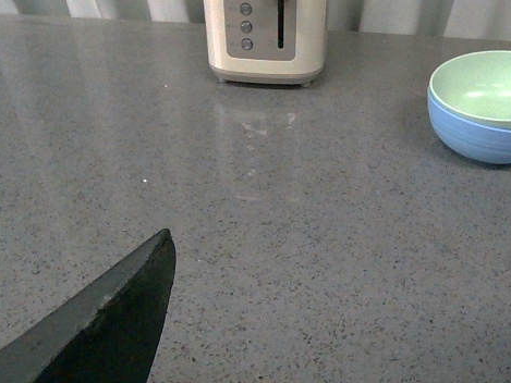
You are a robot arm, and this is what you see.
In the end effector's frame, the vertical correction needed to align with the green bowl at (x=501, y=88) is 10.5 centimeters down.
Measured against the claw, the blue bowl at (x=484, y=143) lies right.
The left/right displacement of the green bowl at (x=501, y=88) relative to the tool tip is 20.0 centimeters right.
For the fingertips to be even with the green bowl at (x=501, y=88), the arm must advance 36.9 centimeters.
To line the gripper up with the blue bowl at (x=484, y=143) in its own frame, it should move 14.6 centimeters right and 11.6 centimeters down.
